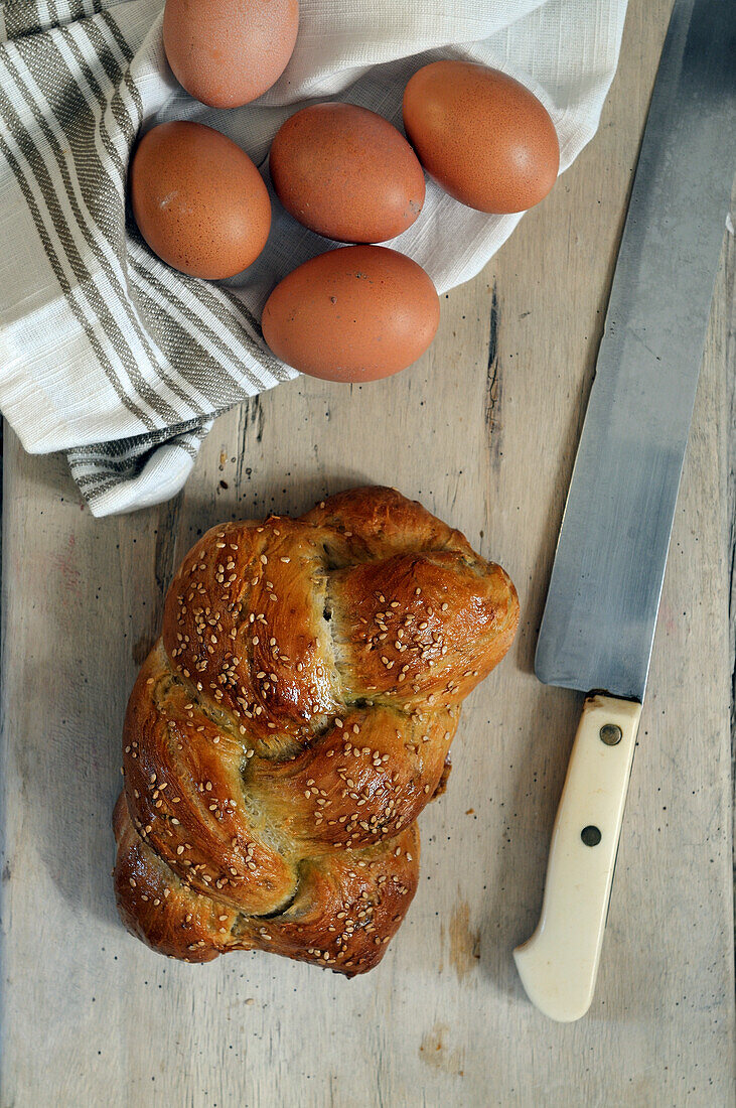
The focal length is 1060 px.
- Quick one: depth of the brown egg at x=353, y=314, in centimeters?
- Roughly 33.9 cm.
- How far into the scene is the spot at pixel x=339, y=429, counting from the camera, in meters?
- Depth: 0.405 m.
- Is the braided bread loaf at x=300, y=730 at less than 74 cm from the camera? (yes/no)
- yes
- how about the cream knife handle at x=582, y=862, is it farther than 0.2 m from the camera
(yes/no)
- yes
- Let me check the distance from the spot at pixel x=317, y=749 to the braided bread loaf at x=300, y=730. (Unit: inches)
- Just about 0.3 in.
